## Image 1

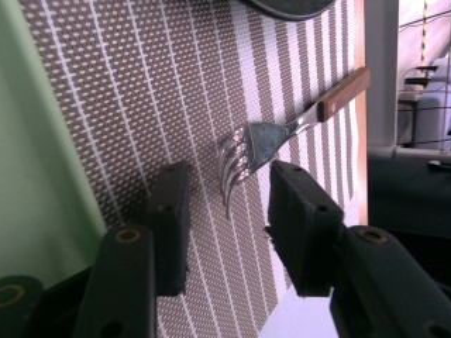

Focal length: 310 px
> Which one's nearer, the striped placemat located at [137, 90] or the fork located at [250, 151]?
the striped placemat
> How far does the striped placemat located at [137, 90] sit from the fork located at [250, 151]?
0.07m
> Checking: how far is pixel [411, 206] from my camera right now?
1.91m
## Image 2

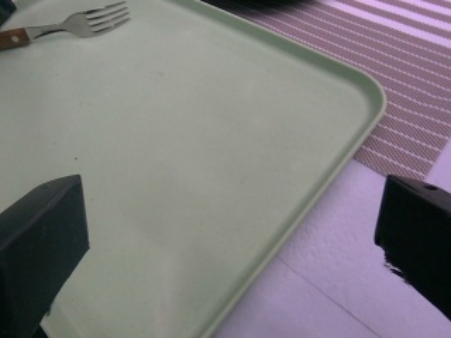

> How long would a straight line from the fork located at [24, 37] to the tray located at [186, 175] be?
0.24m
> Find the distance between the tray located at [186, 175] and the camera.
0.21m
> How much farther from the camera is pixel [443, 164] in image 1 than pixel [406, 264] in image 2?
1.99m
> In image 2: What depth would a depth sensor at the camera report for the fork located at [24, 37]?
0.29m
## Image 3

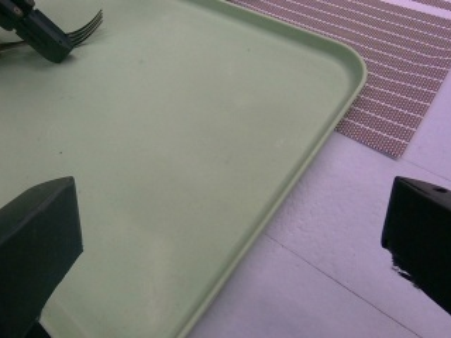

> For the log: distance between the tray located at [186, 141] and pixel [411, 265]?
0.16m
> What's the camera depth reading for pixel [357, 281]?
0.17m
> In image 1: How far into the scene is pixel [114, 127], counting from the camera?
0.09m
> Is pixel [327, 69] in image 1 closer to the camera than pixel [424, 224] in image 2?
no
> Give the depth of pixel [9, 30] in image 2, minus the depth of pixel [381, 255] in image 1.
0.25m
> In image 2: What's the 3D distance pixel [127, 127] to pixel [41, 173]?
0.07m
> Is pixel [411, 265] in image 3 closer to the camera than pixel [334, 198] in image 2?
yes
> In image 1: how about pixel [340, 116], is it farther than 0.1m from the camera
yes
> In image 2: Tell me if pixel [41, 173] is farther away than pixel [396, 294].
yes
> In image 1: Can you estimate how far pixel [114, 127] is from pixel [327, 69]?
0.17m
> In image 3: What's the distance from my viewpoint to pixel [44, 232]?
0.07m
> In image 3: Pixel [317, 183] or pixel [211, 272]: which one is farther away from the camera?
pixel [317, 183]
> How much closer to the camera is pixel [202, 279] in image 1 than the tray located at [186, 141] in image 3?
0.08m
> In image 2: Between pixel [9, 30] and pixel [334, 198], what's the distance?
0.36m
